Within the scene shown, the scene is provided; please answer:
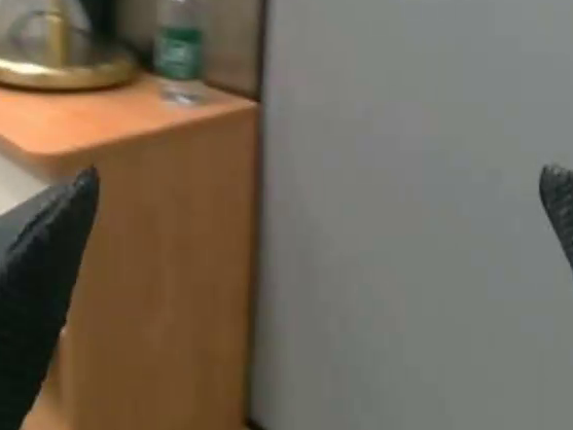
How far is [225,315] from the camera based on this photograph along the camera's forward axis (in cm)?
76.1

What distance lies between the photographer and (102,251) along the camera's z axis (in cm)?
55.2

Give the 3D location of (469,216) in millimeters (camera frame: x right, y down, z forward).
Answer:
(198, 0, 546)

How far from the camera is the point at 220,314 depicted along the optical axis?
0.750 metres

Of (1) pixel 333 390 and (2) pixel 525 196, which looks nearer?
(2) pixel 525 196

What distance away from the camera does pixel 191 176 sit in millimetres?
636

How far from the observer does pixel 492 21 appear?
48.8 cm

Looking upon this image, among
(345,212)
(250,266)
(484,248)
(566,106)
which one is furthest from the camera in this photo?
(250,266)

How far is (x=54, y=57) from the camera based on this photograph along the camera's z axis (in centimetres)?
69.0

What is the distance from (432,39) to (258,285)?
0.397 metres

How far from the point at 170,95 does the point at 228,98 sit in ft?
0.313

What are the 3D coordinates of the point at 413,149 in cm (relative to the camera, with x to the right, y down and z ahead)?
(14.4, -5.7, 57.4)

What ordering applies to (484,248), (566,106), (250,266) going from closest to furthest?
(566,106) → (484,248) → (250,266)

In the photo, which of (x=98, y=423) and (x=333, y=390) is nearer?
(x=98, y=423)

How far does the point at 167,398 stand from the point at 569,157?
21.06 inches

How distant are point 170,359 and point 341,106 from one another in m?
0.340

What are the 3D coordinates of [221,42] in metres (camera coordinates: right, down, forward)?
(-0.098, -0.196, 0.746)

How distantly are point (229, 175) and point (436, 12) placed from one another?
12.44 inches

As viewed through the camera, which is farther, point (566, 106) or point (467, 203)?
point (467, 203)

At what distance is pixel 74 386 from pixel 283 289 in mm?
309

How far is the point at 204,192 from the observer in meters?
0.662

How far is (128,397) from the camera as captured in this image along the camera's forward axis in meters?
0.634

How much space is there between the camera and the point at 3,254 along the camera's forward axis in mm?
84
